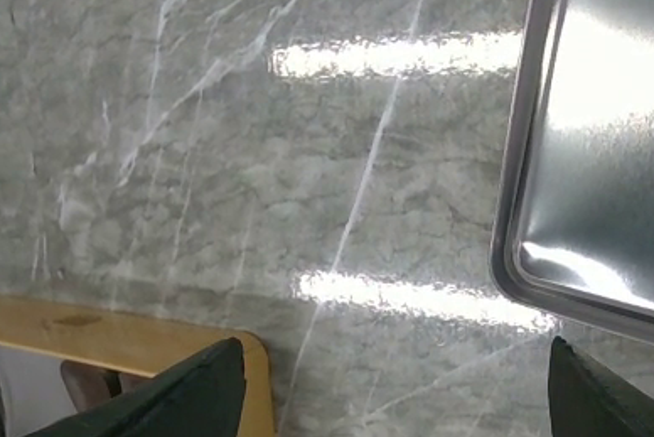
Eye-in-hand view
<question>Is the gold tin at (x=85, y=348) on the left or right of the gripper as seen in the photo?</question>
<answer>Left</answer>
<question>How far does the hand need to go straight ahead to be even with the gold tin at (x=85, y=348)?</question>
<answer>About 6.4 centimeters</answer>
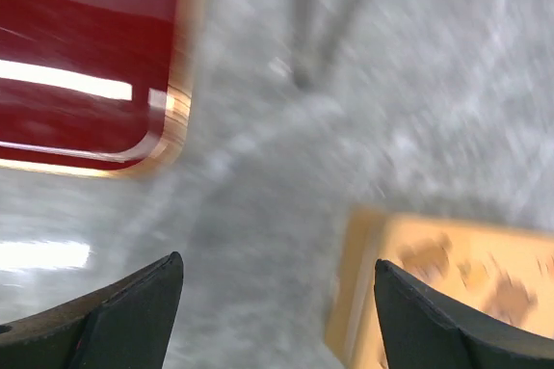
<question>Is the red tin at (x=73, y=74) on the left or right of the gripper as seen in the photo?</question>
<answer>Left</answer>
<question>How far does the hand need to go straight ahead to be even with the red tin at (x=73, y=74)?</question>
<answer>About 9.9 centimeters</answer>
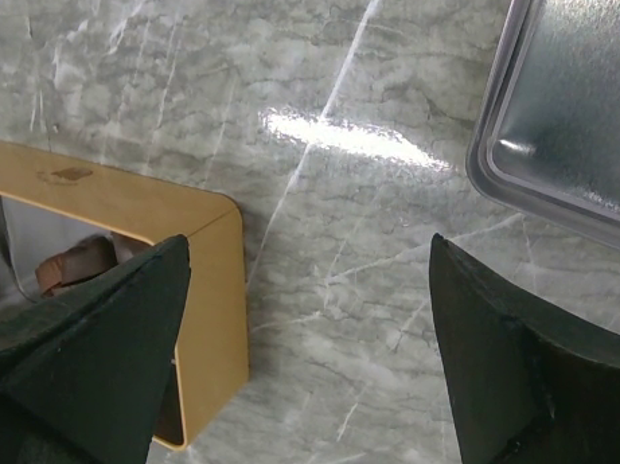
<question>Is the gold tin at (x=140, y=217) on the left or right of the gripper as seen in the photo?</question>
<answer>Left</answer>
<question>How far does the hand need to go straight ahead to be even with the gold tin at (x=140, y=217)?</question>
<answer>About 5.2 centimeters</answer>
